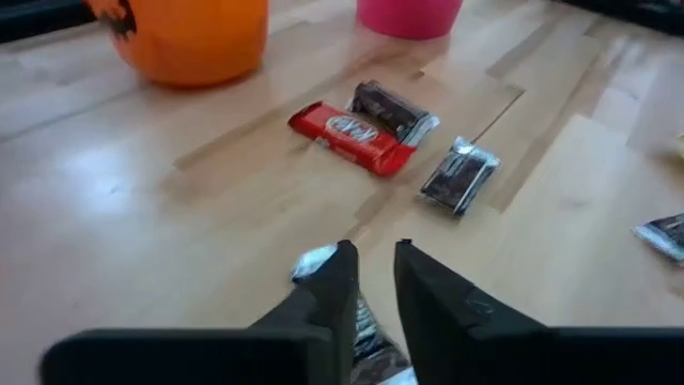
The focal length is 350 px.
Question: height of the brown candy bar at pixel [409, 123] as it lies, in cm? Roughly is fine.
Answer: Its top is 2 centimeters up.

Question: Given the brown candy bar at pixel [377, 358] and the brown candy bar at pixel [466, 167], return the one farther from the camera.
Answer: The brown candy bar at pixel [466, 167] is more distant.

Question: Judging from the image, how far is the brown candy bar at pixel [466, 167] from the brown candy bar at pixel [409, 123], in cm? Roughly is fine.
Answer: It's about 5 centimeters.

